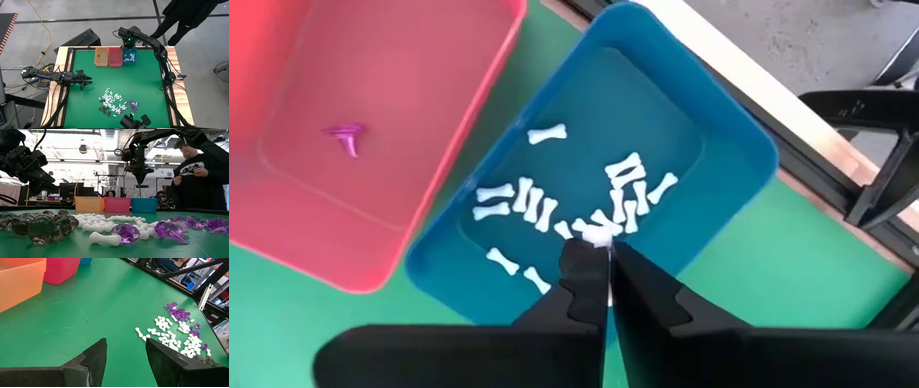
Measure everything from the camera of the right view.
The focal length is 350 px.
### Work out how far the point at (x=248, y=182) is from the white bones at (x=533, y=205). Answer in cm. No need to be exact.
16 centimeters

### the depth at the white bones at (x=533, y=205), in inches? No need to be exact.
9 inches

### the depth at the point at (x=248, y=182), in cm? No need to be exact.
19 centimeters

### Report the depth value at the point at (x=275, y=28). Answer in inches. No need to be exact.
8 inches

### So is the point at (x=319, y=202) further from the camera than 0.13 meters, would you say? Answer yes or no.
Yes

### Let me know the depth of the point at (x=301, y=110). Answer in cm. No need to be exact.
21 centimeters

